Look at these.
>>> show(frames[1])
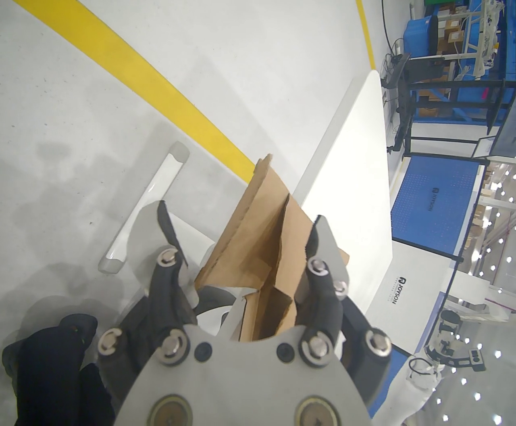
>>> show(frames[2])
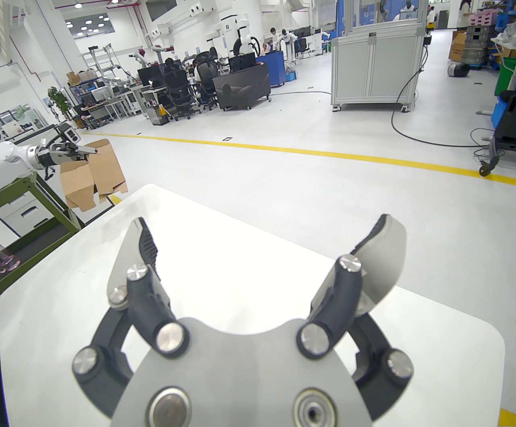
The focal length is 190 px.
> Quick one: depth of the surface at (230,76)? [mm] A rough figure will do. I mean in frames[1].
Its depth is about 740 mm.
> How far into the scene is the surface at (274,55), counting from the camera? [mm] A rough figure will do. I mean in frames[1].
Around 855 mm.
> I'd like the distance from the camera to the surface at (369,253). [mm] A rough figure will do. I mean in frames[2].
Roughly 79 mm from the viewpoint.
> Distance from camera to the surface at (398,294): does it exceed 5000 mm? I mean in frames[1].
No.
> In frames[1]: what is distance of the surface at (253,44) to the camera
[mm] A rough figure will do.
Approximately 767 mm.
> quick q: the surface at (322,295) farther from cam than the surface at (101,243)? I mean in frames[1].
No.
